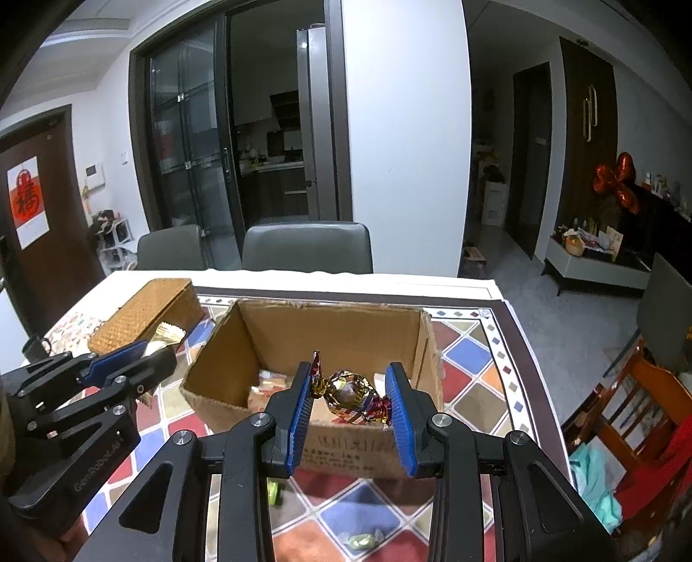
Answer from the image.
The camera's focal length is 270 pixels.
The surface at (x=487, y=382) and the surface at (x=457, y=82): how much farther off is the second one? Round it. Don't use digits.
nineteen inches
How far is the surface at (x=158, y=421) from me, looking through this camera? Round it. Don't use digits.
twelve inches
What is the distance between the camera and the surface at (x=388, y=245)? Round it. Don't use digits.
fifty-five inches
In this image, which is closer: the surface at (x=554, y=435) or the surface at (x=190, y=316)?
the surface at (x=554, y=435)
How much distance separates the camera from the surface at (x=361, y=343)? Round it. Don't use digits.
thirteen inches
